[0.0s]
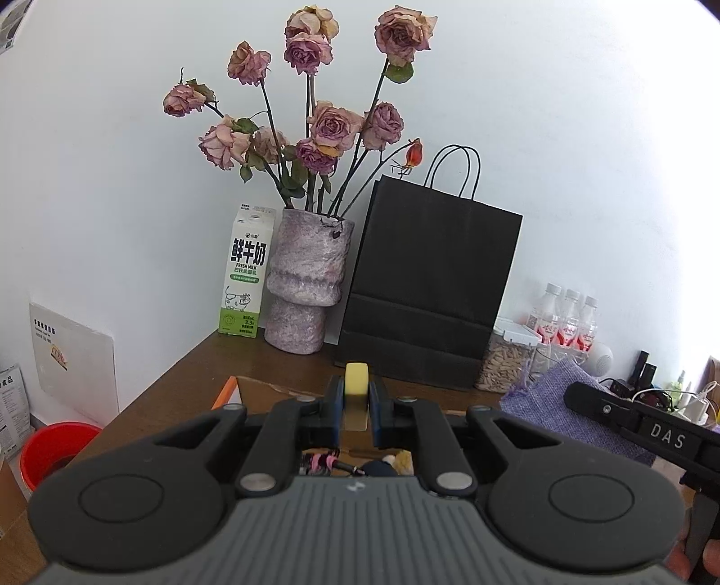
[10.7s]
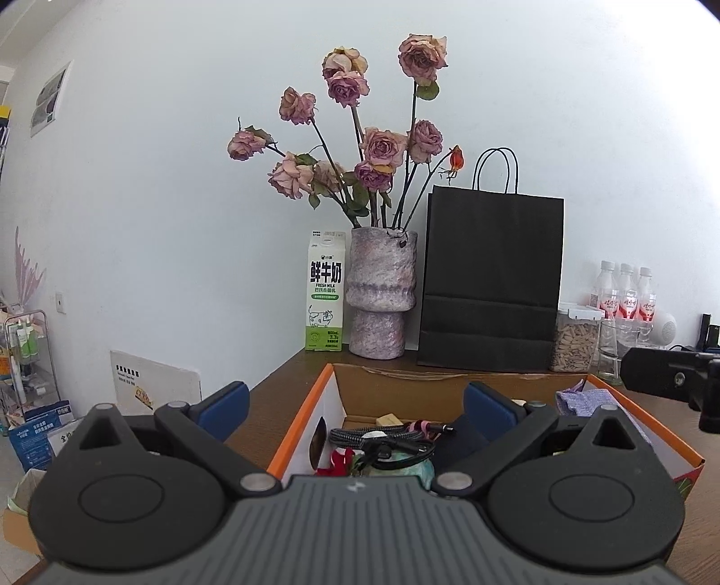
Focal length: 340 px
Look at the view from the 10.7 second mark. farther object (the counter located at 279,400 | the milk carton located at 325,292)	the milk carton
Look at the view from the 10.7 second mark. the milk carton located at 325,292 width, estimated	7.0 cm
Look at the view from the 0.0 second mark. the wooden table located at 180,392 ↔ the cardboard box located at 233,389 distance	13.0 cm
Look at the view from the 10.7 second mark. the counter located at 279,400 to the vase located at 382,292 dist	26.6 cm
